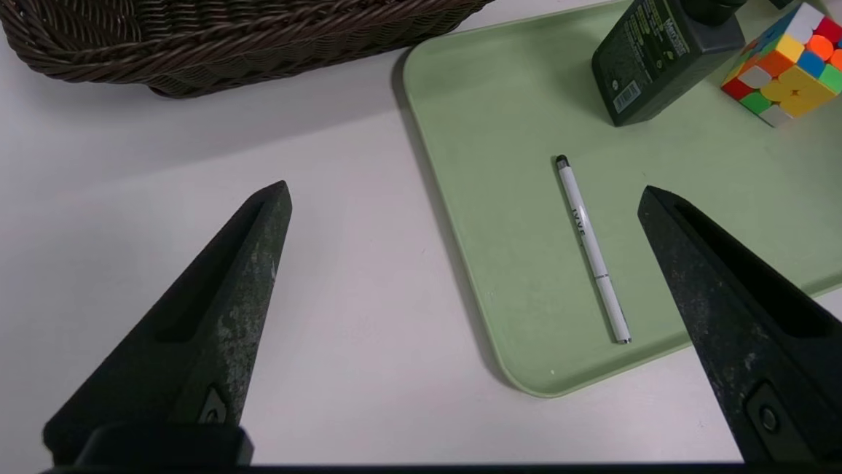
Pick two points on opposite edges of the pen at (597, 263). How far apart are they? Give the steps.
Real span: about 13.9 cm
Opposite edges: (559, 155), (625, 343)
Span in pixels = sqrt((625 - 559)^2 + (343 - 155)^2) = 199 px
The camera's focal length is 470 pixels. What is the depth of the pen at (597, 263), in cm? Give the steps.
Depth = focal length * real span / span in pixels = 470 * 13.9 / 199 = 32.8 cm
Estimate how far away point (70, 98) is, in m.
0.329
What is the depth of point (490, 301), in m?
0.319
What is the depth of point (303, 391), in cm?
29.3
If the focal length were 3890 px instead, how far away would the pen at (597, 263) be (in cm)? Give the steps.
Depth = focal length * real span / span in pixels = 3890 * 13.9 / 199 = 271.7 cm
